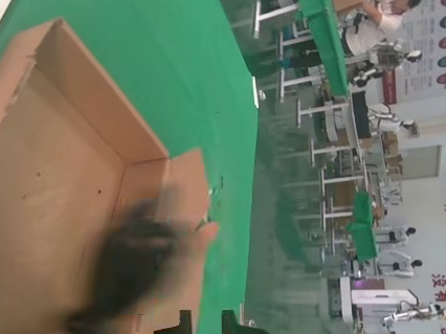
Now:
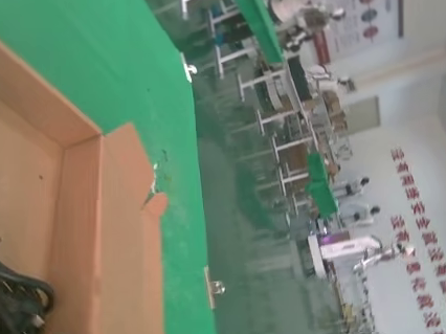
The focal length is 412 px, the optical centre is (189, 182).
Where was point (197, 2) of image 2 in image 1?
[270, 22]
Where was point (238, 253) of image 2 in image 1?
[266, 281]
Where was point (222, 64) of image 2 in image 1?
[284, 87]
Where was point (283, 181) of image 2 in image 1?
[325, 216]
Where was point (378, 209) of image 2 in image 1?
[420, 263]
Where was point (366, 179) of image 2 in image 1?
[413, 229]
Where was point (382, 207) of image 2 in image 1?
[425, 262]
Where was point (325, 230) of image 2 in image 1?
[359, 274]
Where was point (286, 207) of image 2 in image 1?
[323, 243]
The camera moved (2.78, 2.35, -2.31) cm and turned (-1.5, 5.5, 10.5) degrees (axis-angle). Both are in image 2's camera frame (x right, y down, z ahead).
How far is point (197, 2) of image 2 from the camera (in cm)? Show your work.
Match in image 1: (270, 22)
Lens distortion: small
Corrected for the turn = (270, 22) rotated by (1.5, -5.5, -10.5) degrees = (199, 3)
Shift in x = 199 − 197 = 2 px, too small to triangulate
Depth ≈ 423.4 cm
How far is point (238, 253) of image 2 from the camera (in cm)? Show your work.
Match in image 1: (266, 281)
Lens distortion: small
Corrected for the turn = (266, 281) rotated by (1.5, -5.5, -10.5) degrees = (241, 257)
Shift in y = 257 − 253 = 4 px, too small to triangulate
Depth ≈ 329.1 cm
